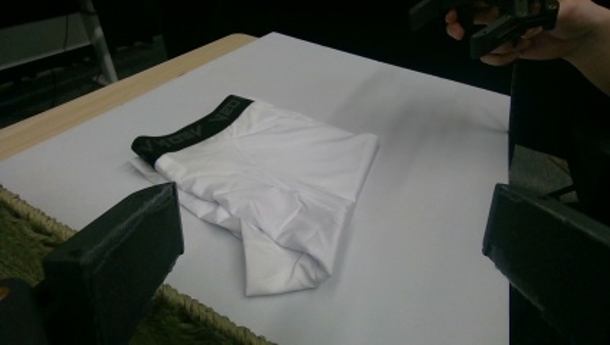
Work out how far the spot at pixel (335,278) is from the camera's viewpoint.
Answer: 10.5 in
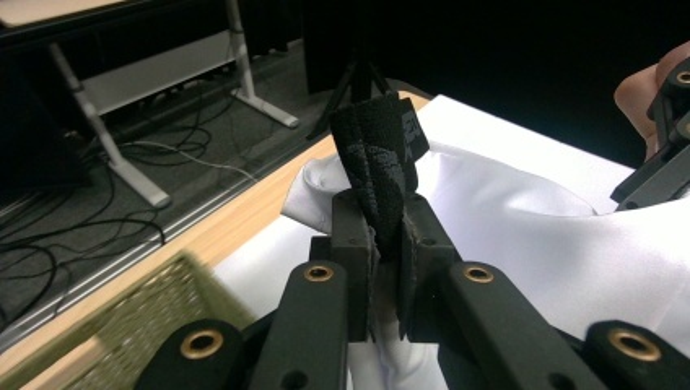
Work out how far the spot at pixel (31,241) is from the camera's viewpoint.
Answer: 51.2 in
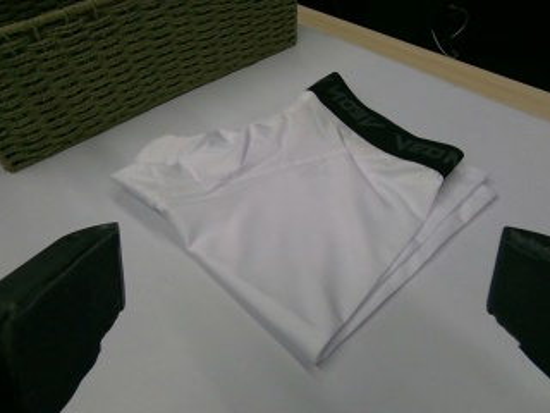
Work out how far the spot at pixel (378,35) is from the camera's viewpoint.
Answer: 22.3 in
